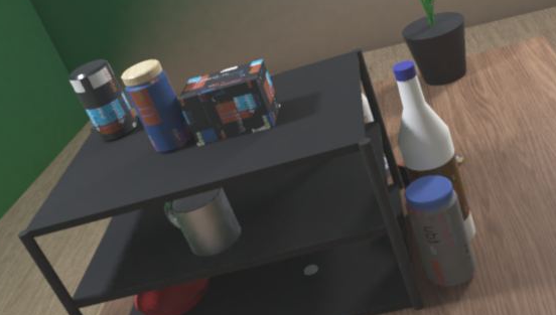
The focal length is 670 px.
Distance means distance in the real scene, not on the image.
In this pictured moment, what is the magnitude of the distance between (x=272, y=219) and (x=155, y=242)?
197 millimetres

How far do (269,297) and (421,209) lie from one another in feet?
0.994

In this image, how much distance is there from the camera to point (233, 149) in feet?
3.057

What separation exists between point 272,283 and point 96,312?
6.265ft

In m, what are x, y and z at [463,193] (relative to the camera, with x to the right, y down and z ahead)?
(0.279, 0.054, 1.001)

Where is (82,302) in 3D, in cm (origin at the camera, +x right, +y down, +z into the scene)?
(-28.3, 21.0, 99.1)

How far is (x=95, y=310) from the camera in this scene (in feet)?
9.238

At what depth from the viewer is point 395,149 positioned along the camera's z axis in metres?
1.337

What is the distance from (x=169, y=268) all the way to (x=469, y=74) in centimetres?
85.8

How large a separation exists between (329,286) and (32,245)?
0.434 m

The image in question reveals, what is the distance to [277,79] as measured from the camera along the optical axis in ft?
3.613

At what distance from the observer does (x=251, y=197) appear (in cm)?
107.4

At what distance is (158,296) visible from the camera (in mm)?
1156

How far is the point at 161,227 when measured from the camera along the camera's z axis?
3.579 feet

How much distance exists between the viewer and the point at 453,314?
3.004 feet

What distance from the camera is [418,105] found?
934 millimetres

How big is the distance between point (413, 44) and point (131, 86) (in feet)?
2.421

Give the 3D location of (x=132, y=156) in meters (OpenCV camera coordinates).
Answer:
(-0.221, -0.002, 1.031)
